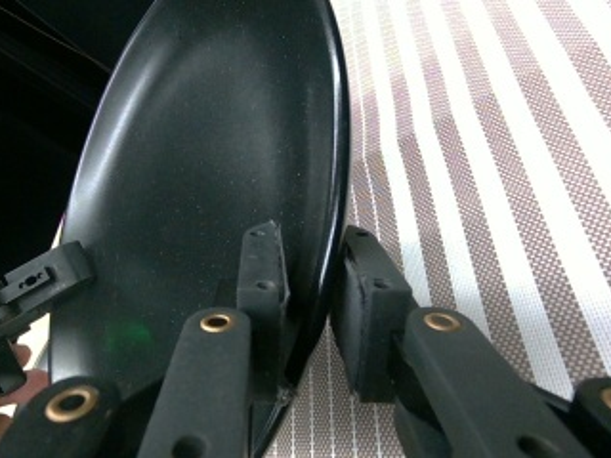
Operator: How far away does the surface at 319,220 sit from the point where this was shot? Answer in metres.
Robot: 0.092
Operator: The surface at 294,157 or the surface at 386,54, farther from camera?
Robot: surface at 386,54
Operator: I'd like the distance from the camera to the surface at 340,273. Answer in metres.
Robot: 0.088
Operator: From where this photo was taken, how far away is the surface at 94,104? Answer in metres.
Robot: 1.507
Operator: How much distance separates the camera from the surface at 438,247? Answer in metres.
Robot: 0.220
